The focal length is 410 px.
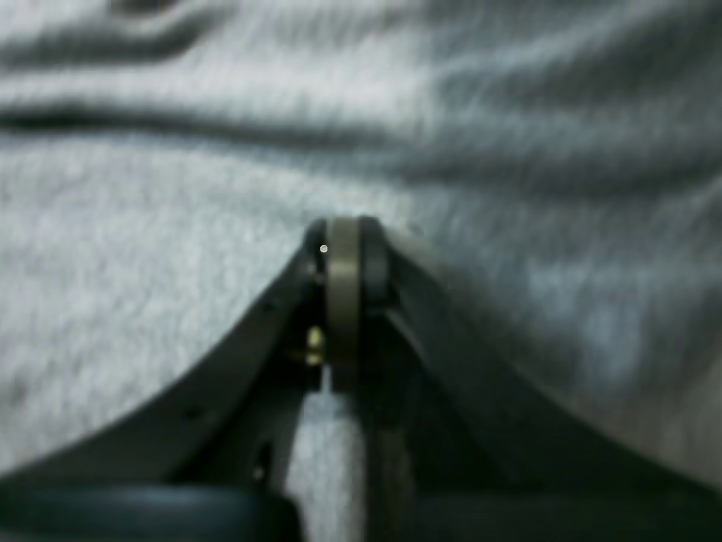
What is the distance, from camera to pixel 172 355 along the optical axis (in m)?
0.122

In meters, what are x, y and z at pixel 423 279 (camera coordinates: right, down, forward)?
(0.014, 0.002, 0.093)

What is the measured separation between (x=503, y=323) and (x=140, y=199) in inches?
4.64

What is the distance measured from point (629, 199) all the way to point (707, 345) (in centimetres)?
4.1

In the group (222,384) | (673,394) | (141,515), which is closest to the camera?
(141,515)

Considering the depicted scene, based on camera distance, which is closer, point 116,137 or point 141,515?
point 141,515

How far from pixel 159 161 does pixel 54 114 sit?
0.140 ft

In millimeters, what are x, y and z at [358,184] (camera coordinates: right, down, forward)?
(-1, -26, 127)

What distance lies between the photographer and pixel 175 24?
135 millimetres

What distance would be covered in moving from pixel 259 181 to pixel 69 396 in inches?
3.44

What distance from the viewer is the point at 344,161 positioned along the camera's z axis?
127 millimetres

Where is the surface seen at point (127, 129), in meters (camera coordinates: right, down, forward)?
(-0.078, -0.047, 0.136)

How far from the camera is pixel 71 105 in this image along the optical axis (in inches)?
5.38

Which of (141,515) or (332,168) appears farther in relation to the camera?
(332,168)

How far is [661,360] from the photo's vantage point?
0.104 m

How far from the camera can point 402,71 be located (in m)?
0.125

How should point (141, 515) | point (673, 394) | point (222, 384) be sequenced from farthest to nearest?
1. point (673, 394)
2. point (222, 384)
3. point (141, 515)

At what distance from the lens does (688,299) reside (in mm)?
106

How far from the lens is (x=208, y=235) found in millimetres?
129

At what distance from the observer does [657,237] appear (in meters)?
0.111

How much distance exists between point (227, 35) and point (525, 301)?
12.5 cm
